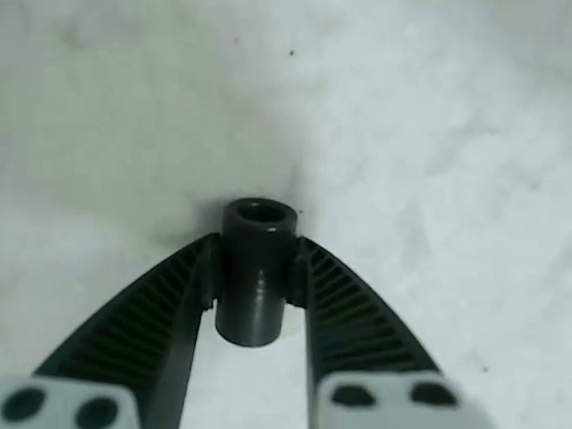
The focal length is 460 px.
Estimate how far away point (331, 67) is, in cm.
12.2
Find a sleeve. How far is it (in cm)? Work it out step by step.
Location: (254, 284)
Opposite edges: (252, 346), (263, 198)
Span in the image = √((263 − 252)² + (346 − 198)²) = 148 px
Real span ≈ 4.1 cm
Depth = focal length × real span / span in the image = 460 × 4.1 / 148 = 12.7 cm
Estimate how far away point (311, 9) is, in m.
0.117
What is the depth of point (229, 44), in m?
0.119
